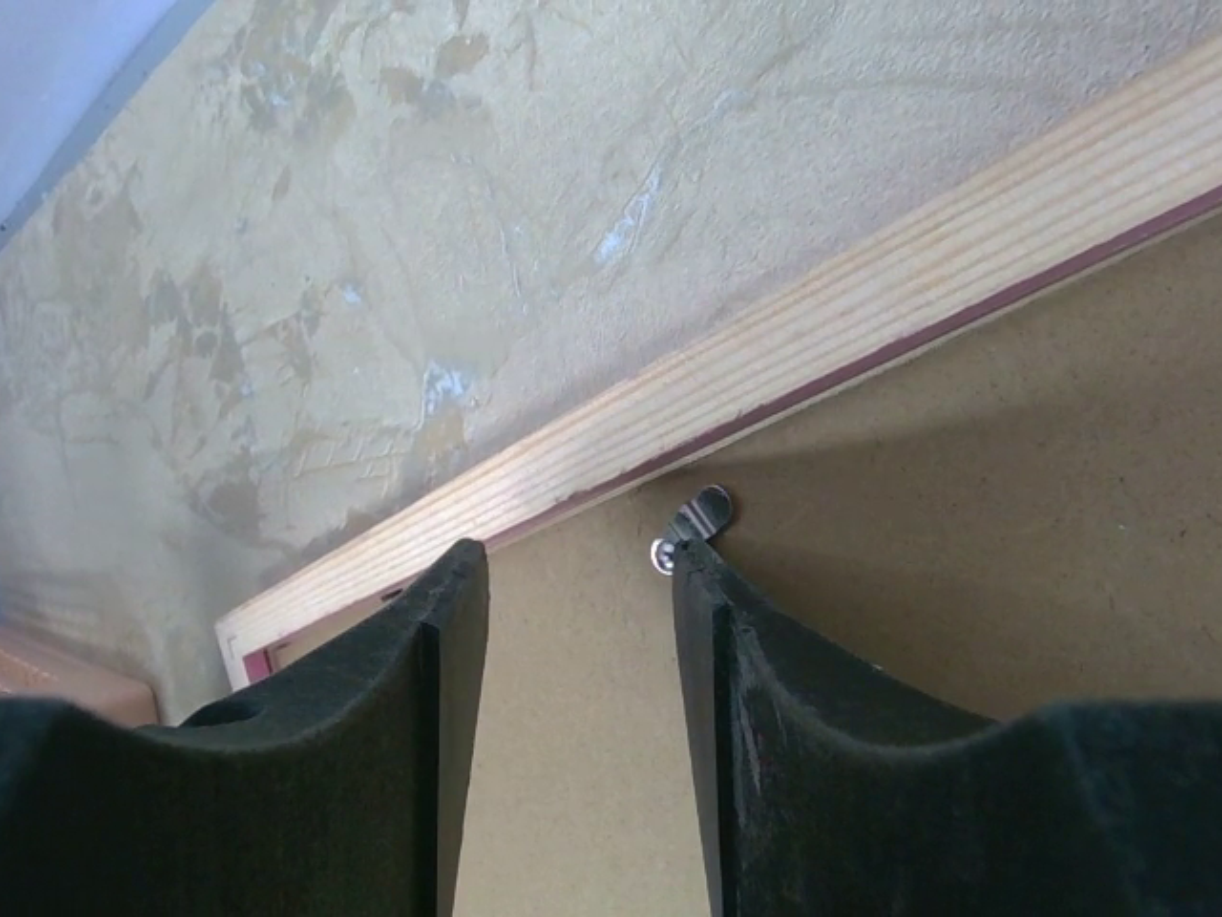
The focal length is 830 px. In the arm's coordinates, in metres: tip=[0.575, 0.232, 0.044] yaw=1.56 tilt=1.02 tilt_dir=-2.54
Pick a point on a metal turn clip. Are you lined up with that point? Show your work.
Metal turn clip: at (701, 512)
Going straight down, the gripper lands at: (655, 539)
Error right in the picture ≈ 0.012 m
Error up in the picture ≈ 0.007 m
Picture right, in the arm's axes = (cos(yaw), sin(yaw)) = (cos(1.56), sin(1.56)) = (0.011, 1.000)
Picture up, in the arm's axes = (-sin(yaw), cos(yaw)) = (-1.000, 0.011)
Move = error right × picture right + error up × picture up = 0.012 × (0.011, 1.000) + 0.007 × (-1.000, 0.011) = (-0.007, 0.012) m
Goal = tip + move = (0.575, 0.232) + (-0.007, 0.012) = (0.568, 0.244) m
Distance to move = √((-0.007)² + 0.012²) = 0.014 m
Lined up (within 0.02 m)? 0.014 < 0.02, so yes
